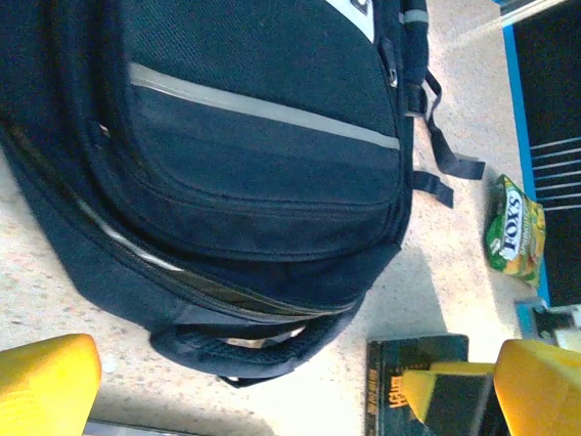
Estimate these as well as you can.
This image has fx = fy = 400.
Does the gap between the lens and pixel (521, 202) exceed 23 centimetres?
yes
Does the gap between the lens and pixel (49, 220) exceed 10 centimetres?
yes
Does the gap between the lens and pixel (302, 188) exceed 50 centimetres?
no
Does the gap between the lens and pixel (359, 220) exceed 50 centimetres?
no
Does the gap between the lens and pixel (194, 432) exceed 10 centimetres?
yes
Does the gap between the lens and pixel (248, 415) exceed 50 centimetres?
no
